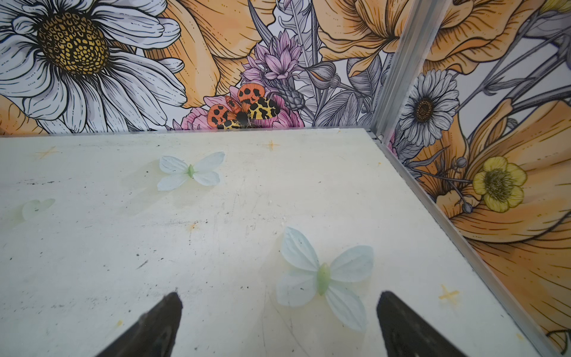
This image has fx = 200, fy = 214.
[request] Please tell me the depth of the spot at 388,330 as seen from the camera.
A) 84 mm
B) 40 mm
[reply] A) 84 mm
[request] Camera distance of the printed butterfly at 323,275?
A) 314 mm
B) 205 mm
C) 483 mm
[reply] B) 205 mm
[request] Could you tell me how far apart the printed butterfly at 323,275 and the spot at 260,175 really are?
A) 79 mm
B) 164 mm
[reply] B) 164 mm
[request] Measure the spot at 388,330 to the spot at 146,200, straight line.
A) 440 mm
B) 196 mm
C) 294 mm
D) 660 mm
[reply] C) 294 mm
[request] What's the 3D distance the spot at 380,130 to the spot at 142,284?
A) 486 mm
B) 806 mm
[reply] A) 486 mm
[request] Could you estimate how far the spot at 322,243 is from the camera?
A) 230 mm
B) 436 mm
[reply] A) 230 mm
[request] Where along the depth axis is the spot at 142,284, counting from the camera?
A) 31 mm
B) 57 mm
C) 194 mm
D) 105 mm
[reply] C) 194 mm
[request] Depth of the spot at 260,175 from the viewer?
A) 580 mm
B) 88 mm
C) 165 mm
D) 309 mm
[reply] D) 309 mm
